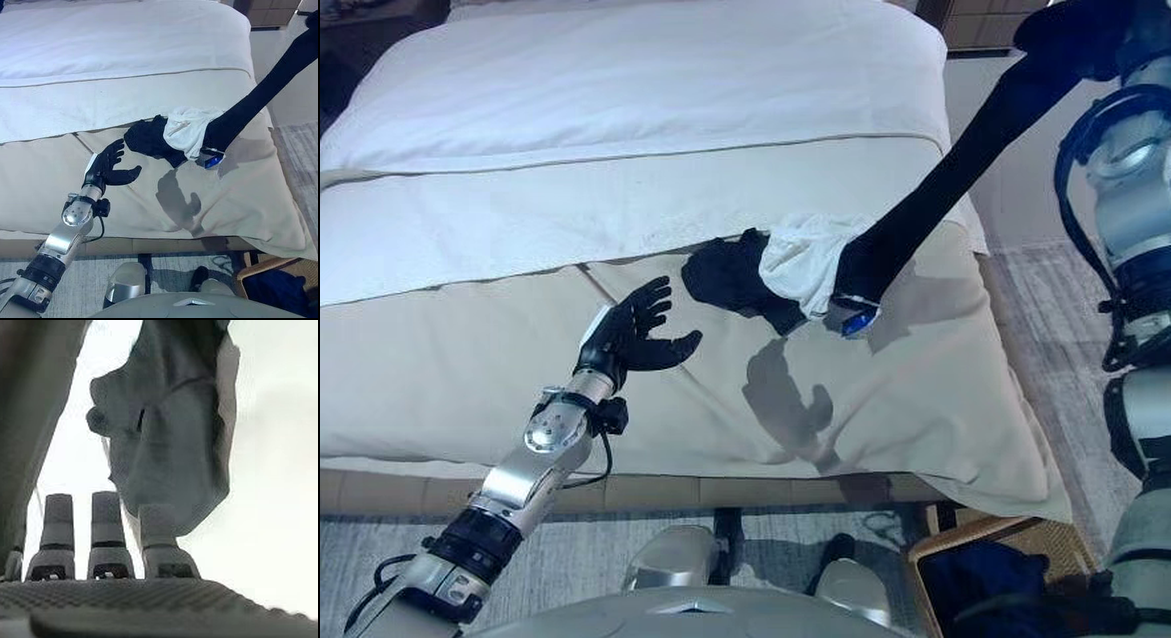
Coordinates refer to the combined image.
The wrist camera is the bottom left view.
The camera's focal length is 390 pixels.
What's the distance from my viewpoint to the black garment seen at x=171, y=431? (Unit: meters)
About 0.420 m
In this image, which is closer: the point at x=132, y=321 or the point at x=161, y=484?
The point at x=132, y=321
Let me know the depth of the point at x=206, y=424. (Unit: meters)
About 0.404 m
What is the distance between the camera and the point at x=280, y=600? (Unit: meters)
About 0.389 m
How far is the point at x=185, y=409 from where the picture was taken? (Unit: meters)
About 0.406 m
